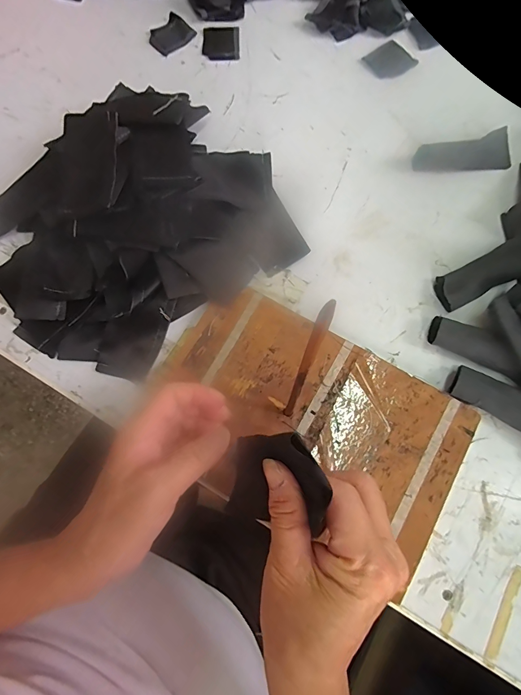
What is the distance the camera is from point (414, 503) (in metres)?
0.307

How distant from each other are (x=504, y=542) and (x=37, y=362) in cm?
45.8

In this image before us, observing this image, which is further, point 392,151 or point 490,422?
point 392,151

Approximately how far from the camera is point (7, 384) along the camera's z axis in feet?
3.690

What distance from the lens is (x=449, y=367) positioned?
1.143 feet

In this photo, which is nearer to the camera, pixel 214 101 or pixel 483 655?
pixel 483 655

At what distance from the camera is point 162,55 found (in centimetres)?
46.8

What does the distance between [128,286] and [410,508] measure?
313 mm

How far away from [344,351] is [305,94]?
13.26 inches

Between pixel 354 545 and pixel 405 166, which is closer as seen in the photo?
pixel 354 545

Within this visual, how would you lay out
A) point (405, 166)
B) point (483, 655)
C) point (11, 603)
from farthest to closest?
point (405, 166)
point (483, 655)
point (11, 603)

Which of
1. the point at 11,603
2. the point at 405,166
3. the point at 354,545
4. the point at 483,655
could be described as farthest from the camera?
the point at 405,166

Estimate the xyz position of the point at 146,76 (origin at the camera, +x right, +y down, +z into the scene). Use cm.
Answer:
(-14.6, -34.8, 45.9)

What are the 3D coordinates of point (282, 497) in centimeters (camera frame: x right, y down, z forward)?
(1.2, 8.0, 19.2)

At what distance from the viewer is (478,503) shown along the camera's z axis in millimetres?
316

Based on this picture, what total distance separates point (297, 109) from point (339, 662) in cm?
51.6

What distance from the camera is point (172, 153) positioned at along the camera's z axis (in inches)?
13.57

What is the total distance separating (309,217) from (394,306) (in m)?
0.134

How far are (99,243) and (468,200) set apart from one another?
1.279ft

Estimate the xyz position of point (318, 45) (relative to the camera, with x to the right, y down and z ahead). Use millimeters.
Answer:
(76, -394, 468)

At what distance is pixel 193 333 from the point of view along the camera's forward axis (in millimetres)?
352

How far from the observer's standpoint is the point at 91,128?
35.4 cm

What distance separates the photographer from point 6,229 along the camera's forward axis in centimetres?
39.3
